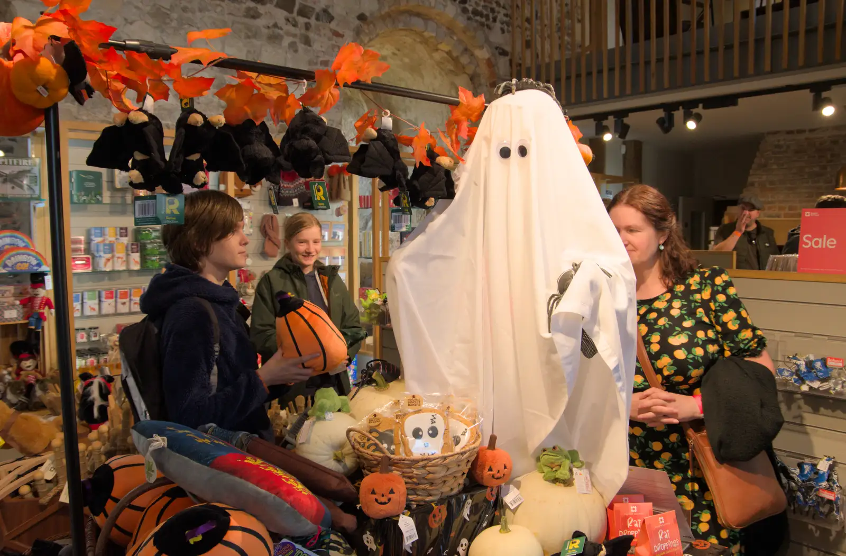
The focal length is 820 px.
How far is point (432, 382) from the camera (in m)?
2.13
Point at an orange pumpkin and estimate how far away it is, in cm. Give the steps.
Pixel: (116, 490)
Opposite edges: (115, 541), (125, 455)
Size in pixels = sqrt((125 - 115)^2 + (541 - 455)^2) = 87 px
Real size ≈ 18.6 cm
Depth = focal length * real size / size in pixels = 820 * 18.6 / 87 = 175.3 cm
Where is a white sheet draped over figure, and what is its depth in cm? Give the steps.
Pixel: (512, 289)
Opposite edges: (492, 103), (607, 499)
Size in pixels = sqrt((607 - 492)^2 + (499 - 103)^2) = 412 px
Real size ≈ 102.6 cm
Depth = focal length * real size / size in pixels = 820 * 102.6 / 412 = 204.2 cm
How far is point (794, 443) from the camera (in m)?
2.86
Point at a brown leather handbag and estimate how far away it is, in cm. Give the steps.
Pixel: (732, 478)
Opposite edges: (637, 339), (765, 517)
Size in pixels = sqrt((765 - 637)^2 + (517 - 339)^2) = 219 px
Real size ≈ 59.7 cm
Depth = focal length * real size / size in pixels = 820 * 59.7 / 219 = 223.5 cm
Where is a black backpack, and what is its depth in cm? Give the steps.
Pixel: (150, 365)
Opposite edges: (132, 415), (198, 297)
Size in pixels = sqrt((198 - 132)^2 + (415 - 297)^2) = 135 px
Real size ≈ 30.4 cm
Depth = focal length * real size / size in pixels = 820 * 30.4 / 135 = 184.7 cm
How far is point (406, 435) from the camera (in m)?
1.77
